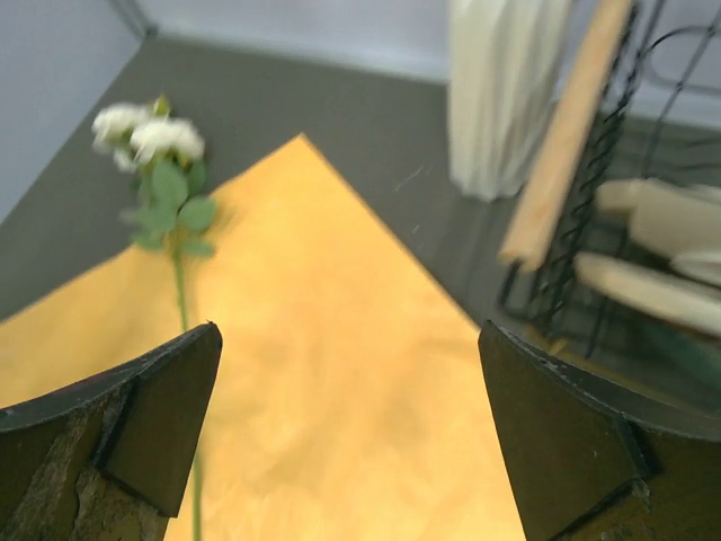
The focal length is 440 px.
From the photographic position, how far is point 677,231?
23.6 centimetres

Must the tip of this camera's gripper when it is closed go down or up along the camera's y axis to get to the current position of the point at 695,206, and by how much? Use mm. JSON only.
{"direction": "up", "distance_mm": 53}

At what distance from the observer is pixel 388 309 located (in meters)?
0.406

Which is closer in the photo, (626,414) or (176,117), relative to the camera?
(626,414)

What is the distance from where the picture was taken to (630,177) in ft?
1.349

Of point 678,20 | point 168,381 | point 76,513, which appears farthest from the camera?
point 678,20

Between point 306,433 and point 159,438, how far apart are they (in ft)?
0.939

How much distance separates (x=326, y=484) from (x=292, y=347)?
12.1 centimetres

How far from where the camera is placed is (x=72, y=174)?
0.570 meters

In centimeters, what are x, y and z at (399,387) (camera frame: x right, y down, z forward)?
(3.3, 9.5, 37.1)

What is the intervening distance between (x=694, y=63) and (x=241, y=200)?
44.9 centimetres

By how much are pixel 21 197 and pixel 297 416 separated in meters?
0.491

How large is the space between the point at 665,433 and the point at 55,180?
2.262ft

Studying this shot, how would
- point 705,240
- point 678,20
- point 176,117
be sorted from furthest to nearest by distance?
point 176,117, point 678,20, point 705,240

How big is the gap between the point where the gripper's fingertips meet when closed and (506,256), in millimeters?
96

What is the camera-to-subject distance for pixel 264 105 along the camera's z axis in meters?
0.557

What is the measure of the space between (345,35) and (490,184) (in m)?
0.290

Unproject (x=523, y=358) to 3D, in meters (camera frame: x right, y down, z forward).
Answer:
(0.042, 0.022, 0.112)

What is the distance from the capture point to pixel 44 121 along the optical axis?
607 millimetres

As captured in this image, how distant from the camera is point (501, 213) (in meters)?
0.427

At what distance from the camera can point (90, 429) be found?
0.076m

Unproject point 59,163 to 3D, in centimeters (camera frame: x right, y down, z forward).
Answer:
(-40.3, -14.8, 58.4)

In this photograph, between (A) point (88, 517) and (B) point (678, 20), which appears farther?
(B) point (678, 20)

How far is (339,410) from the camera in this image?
0.375 metres

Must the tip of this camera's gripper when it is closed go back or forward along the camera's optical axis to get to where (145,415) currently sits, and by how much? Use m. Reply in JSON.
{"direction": "back", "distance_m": 0.053}

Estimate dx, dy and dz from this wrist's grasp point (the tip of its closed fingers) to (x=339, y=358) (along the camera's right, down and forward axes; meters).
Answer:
(-0.015, 0.056, 0.247)

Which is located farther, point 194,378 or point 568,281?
point 568,281
